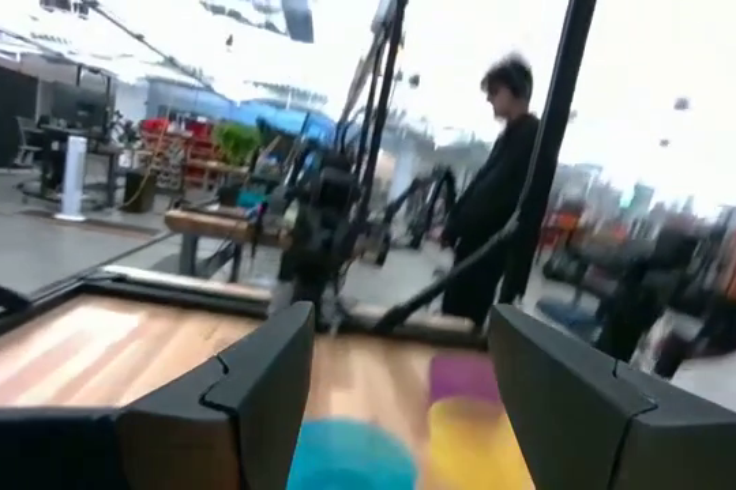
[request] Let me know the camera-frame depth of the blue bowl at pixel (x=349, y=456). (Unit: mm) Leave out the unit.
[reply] 410
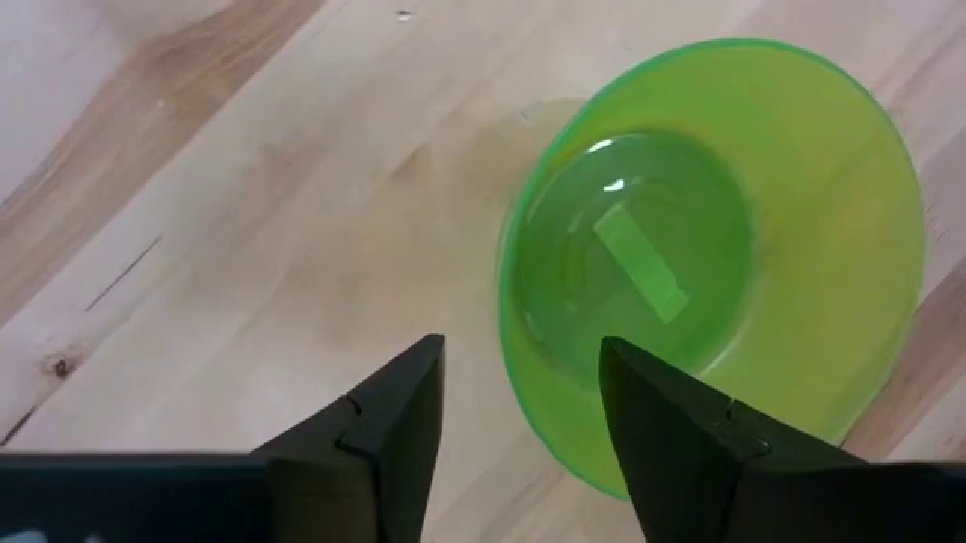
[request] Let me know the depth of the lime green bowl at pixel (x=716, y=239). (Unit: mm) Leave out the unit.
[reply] 170
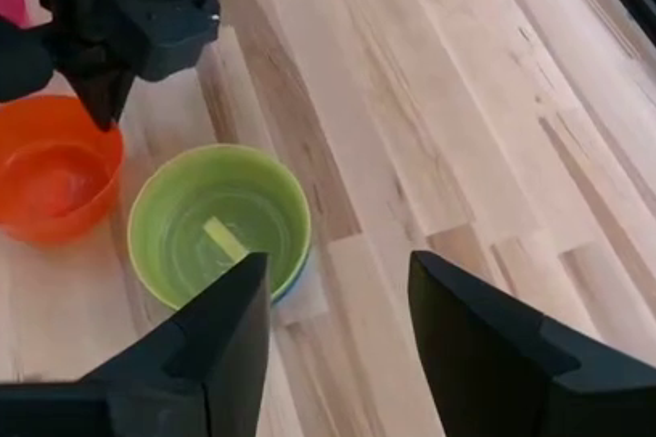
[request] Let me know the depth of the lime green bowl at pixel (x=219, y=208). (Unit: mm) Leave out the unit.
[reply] 394
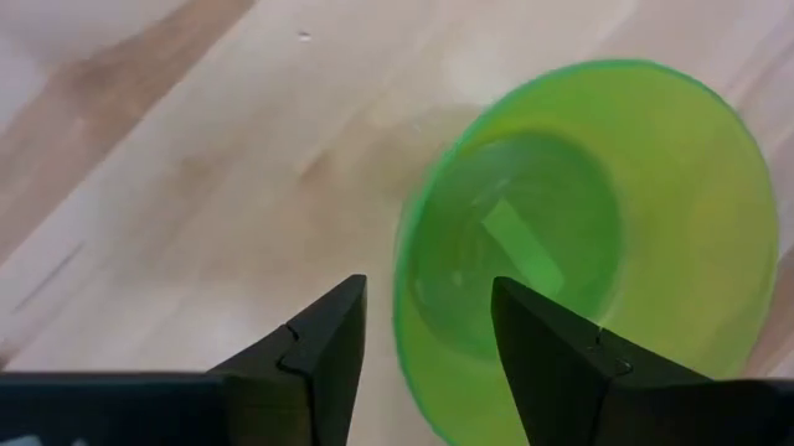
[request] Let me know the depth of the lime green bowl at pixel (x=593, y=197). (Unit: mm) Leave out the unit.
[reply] 155
